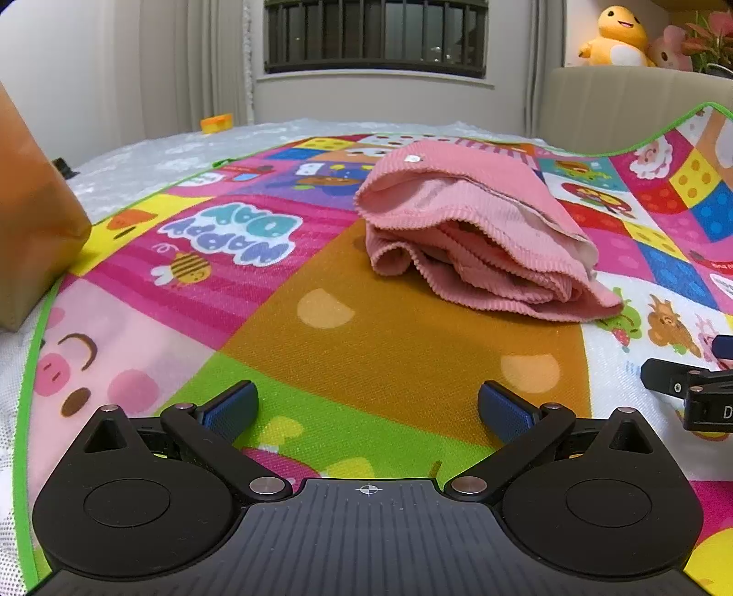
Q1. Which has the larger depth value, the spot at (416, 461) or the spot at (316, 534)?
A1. the spot at (416, 461)

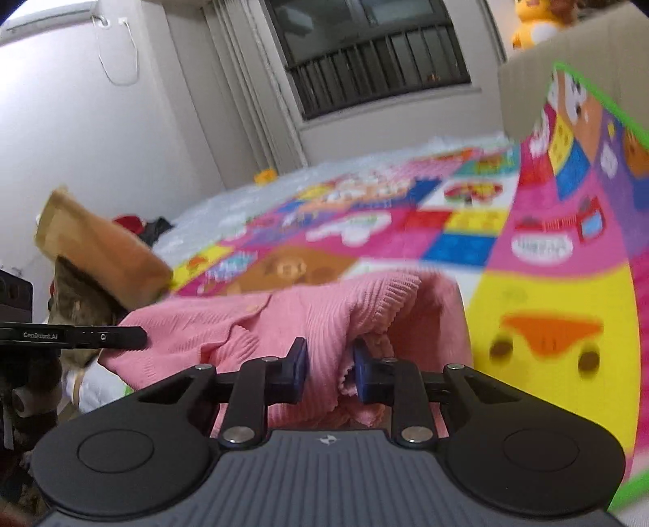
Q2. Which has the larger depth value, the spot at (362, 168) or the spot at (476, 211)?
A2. the spot at (362, 168)

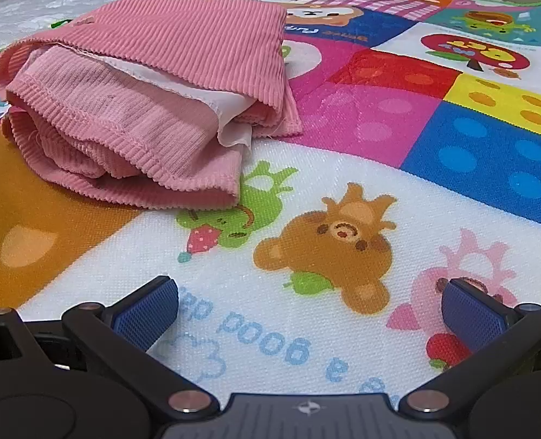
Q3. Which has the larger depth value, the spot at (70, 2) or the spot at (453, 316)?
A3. the spot at (70, 2)

